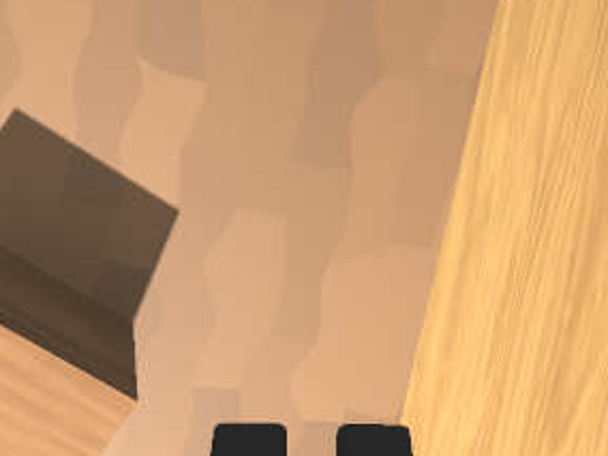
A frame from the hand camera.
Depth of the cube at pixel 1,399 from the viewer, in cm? That's 34.0 centimetres.
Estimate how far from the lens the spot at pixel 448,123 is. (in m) Roughly 0.400 metres from the viewpoint.
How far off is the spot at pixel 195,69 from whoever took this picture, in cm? About 37.9 centimetres from the camera.
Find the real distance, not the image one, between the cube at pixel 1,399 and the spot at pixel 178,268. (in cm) Estimated: 8.4 centimetres.
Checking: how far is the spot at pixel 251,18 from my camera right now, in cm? 37.7 centimetres, roughly.
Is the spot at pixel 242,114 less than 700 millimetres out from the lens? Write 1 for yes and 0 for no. 1
